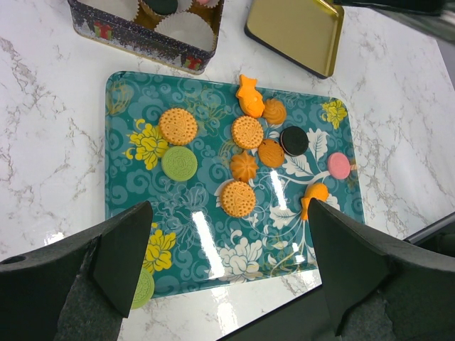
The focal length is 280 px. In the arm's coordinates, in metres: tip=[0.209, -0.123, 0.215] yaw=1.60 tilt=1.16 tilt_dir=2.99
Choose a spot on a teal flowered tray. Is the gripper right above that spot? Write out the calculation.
Teal flowered tray: pixel (201, 248)
Where the gripper would land: (165, 224)
Gap right in the image: about 0.045 m
Gap up in the image: about -0.027 m
Image right, in the arm's axes = (cos(yaw), sin(yaw)) = (cos(1.60), sin(1.60)) = (-0.029, 1.000)
Image up, in the arm's axes = (-sin(yaw), cos(yaw)) = (-1.000, -0.029)
Move = gap right * image right + gap up * image up = 0.045 * (-0.029, 1.000) + (-0.027) * (-1.000, -0.029) = (0.026, 0.046) m
Goal = tip + move = (0.209, -0.123) + (0.026, 0.046) = (0.235, -0.077) m
Distance to move = sqrt(0.026^2 + 0.046^2) = 0.053 m
Lined up (within 0.02 m)? 0.053 >= 0.02, so no
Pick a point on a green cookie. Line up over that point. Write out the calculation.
Green cookie: pixel (179, 163)
Where the gripper would land: (165, 224)
Gap right in the image: about 0.011 m
Gap up in the image: about 0.075 m
Image right, in the arm's axes = (cos(yaw), sin(yaw)) = (cos(1.60), sin(1.60)) = (-0.029, 1.000)
Image up, in the arm's axes = (-sin(yaw), cos(yaw)) = (-1.000, -0.029)
Move = gap right * image right + gap up * image up = 0.011 * (-0.029, 1.000) + 0.075 * (-1.000, -0.029) = (-0.075, 0.009) m
Goal = tip + move = (0.209, -0.123) + (-0.075, 0.009) = (0.134, -0.114) m
Distance to move = sqrt((-0.075)^2 + 0.009^2) = 0.076 m
Lined up before moving (within 0.02 m)? 0.076 >= 0.02, so no
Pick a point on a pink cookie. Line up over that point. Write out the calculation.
Pink cookie: pixel (338, 166)
Where the gripper would land: (165, 224)
Gap right in the image: about 0.269 m
Gap up in the image: about 0.097 m
Image right, in the arm's axes = (cos(yaw), sin(yaw)) = (cos(1.60), sin(1.60)) = (-0.029, 1.000)
Image up, in the arm's axes = (-sin(yaw), cos(yaw)) = (-1.000, -0.029)
Move = gap right * image right + gap up * image up = 0.269 * (-0.029, 1.000) + 0.097 * (-1.000, -0.029) = (-0.105, 0.266) m
Goal = tip + move = (0.209, -0.123) + (-0.105, 0.266) = (0.104, 0.143) m
Distance to move = sqrt((-0.105)^2 + 0.266^2) = 0.286 m
Lined up before moving (within 0.02 m)? 0.286 >= 0.02, so no
